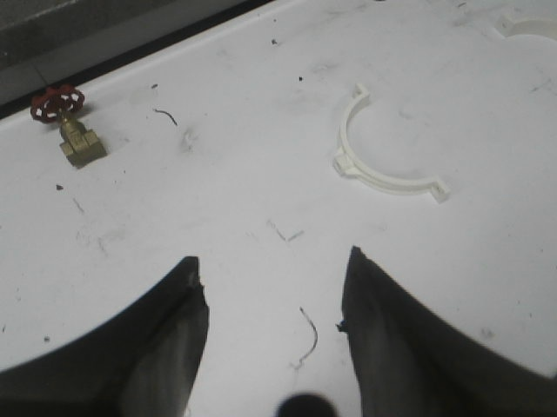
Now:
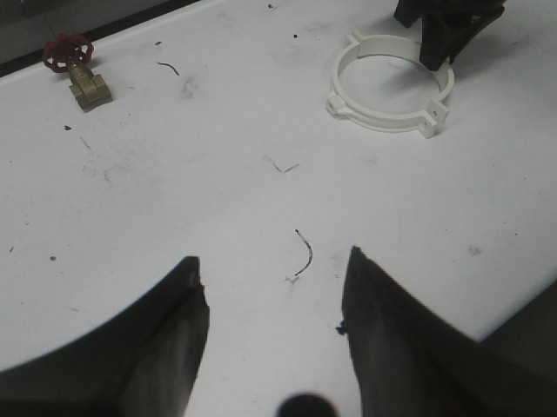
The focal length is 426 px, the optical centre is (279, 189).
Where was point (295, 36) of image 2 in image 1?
[300, 78]
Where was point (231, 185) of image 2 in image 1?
[233, 256]
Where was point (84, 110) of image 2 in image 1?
[77, 167]
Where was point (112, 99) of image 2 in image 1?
[106, 153]
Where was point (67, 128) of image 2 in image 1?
[59, 187]
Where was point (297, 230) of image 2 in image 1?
[301, 309]
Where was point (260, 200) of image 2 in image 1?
[263, 274]
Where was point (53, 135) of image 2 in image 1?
[45, 196]
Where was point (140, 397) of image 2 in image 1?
on the gripper
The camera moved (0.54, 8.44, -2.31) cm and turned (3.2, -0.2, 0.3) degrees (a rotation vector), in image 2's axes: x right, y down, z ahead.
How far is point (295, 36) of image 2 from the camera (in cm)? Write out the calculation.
In image 1: (300, 78)
Lens distortion: small
With the camera's turn undone = (300, 78) rotated by (-3.2, 0.2, -0.3) degrees = (301, 103)
Disparity in y = 103 - 36 = 67 px
Pixels from centre = 103 - 189 = -86 px
Depth = (focal length · move down - pixels from centre · move ahead) / disparity = (426 · 8.44 - (-86) · (-2.31)) / 67 = (3595.44 - 198.66) / 67 = 3396.78 / 67 = 50.7 cm
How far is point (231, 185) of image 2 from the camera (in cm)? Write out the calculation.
In image 1: (233, 256)
Lens distortion: small
With the camera's turn undone = (233, 256) rotated by (-3.2, 0.2, -0.3) degrees = (234, 281)
Disparity in y = 281 - 185 = 96 px
Pixels from centre = 281 - 189 = 92 px
Depth = (focal length · move down - pixels from centre · move ahead) / disparity = (426 · 8.44 - 92 · (-2.31)) / 96 = (3595.44 - (-212.52)) / 96 = 3807.96 / 96 = 39.7 cm
